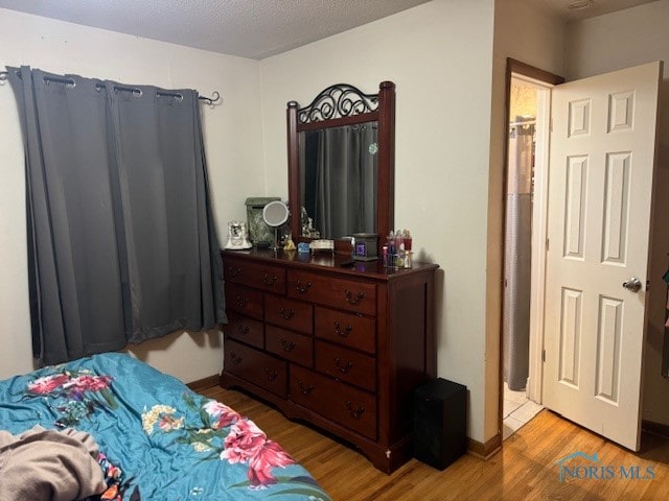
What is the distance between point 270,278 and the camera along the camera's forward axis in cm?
293

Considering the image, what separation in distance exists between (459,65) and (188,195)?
6.09ft

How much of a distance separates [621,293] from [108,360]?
102 inches

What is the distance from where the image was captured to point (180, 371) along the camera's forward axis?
3303 mm

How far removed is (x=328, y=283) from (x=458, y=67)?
1303mm

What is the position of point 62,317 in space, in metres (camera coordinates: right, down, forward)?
(-1.52, 0.38, 2.62)

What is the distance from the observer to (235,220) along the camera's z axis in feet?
11.5

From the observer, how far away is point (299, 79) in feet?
10.7

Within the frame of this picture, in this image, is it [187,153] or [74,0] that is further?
[187,153]

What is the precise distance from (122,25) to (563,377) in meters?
3.36

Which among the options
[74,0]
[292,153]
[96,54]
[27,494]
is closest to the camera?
[27,494]

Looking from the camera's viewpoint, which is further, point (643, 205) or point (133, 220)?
point (133, 220)

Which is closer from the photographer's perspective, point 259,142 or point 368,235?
point 368,235

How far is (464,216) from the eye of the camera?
243cm

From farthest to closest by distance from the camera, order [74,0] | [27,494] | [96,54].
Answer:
[96,54] → [74,0] → [27,494]

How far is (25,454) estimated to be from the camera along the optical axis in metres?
1.16

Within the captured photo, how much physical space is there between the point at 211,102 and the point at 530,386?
2925mm

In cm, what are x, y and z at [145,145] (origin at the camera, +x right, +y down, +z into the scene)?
(-117, -65, 292)

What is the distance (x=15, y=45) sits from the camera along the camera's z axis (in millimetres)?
2498

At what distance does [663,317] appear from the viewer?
104 inches

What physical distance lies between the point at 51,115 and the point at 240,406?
2.10 m

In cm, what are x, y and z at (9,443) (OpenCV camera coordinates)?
(-89, 53, 129)

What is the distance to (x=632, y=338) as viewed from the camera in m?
2.47
